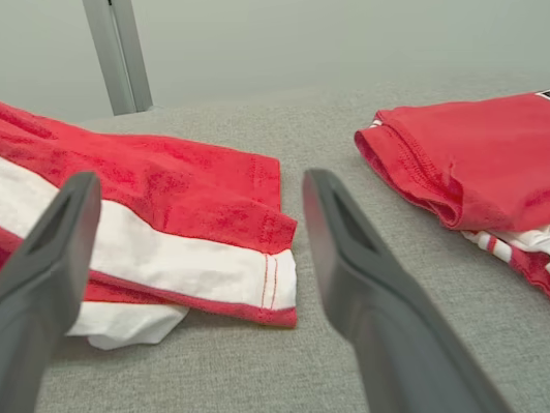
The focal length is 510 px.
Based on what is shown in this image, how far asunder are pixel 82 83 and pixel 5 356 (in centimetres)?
81.2

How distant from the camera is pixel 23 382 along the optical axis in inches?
2.71

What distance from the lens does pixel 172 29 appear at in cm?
77.6

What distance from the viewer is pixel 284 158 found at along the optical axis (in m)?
0.400

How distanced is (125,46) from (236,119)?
407 mm

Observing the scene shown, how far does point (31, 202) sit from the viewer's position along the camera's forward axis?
0.243 m

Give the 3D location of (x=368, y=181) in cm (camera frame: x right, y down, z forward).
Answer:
(6.2, -1.8, 36.7)

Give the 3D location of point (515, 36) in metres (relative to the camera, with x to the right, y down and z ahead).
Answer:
(0.374, -0.268, 0.850)

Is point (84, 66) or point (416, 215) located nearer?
point (416, 215)

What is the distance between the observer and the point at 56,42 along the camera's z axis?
75.2 centimetres

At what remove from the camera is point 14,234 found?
0.771 ft

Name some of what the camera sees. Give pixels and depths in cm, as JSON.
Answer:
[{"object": "garment", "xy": [18, 188], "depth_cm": 24.3}]

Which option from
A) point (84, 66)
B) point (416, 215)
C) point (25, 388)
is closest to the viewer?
point (25, 388)

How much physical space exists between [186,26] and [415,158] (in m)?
0.542

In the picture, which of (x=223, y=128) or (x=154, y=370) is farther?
(x=223, y=128)

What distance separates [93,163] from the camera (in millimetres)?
274

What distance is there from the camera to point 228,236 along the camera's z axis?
0.293m

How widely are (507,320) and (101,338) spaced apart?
0.640 ft
